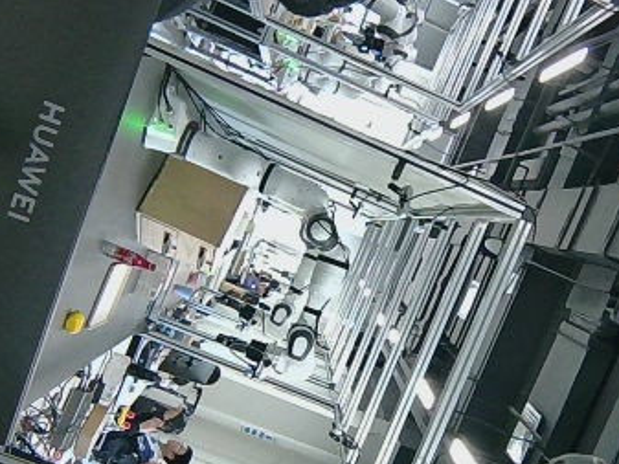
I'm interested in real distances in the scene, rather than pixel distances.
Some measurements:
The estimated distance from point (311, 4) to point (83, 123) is 71.1 centimetres.
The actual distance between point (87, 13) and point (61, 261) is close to 21.0 centimetres.
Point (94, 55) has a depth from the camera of 74.4 centimetres.
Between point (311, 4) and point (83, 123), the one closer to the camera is point (83, 123).
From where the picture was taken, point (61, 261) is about 77.6 centimetres away.
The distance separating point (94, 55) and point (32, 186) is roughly 12.3 centimetres.
